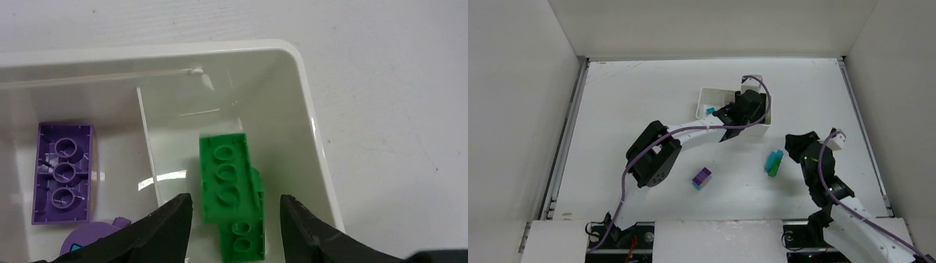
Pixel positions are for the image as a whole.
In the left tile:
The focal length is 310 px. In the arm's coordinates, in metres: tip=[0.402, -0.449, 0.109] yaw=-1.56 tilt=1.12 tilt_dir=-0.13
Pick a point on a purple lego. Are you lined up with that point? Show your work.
Purple lego: at (65, 172)
Going straight down, the gripper lands at: (224, 207)
Error right in the picture ~ -0.097 m
Error up in the picture ~ 0.022 m
Picture right, in the arm's axes = (cos(yaw), sin(yaw)) = (cos(-1.56), sin(-1.56)) = (0.011, -1.000)
Picture up, in the arm's axes = (-sin(yaw), cos(yaw)) = (1.000, 0.011)
Move = error right * picture right + error up * picture up = -0.097 * (0.011, -1.000) + 0.022 * (1.000, 0.011) = (0.021, 0.097) m
Target = tip + move = (0.402, -0.449) + (0.021, 0.097) = (0.423, -0.352) m
Length of the move = sqrt(0.021**2 + 0.097**2) = 0.099 m
Lined up (within 0.02 m)? 0.099 >= 0.02, so no
